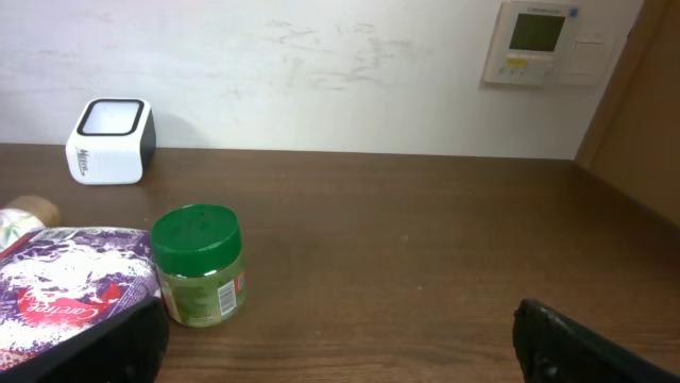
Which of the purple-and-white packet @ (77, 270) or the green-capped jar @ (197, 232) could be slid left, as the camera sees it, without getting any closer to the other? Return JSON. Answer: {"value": "the purple-and-white packet"}
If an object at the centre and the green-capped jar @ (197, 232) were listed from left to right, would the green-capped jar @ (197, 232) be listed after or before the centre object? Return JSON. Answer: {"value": "before"}
